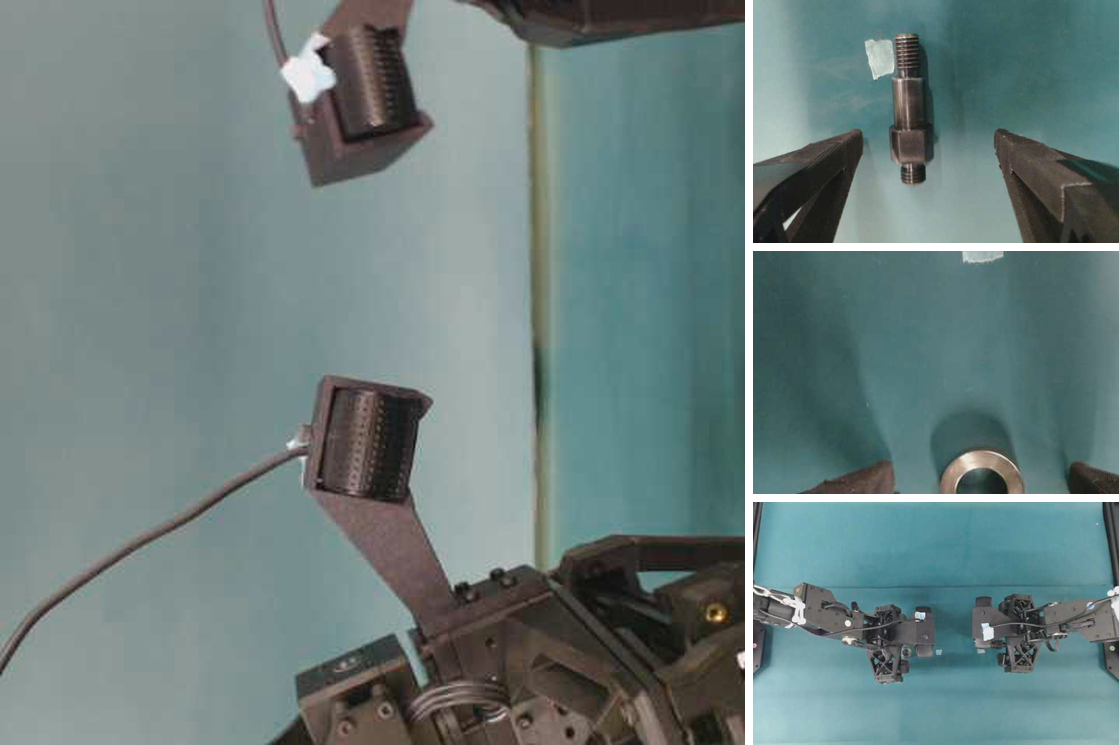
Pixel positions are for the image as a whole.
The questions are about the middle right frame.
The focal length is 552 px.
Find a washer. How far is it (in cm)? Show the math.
Pixel: (983, 490)
Opposite edges: (939, 491), (1024, 491)
Apparent span = 1024 − 939 = 85 px
Actual span ≈ 2.2 cm
Distance from the camera = focal length × actual span ÷ apparent span = 552 × 2.2 ÷ 85 = 14.3 cm
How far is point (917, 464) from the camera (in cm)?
15.7
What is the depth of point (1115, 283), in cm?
15.5
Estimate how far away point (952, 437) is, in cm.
15.7
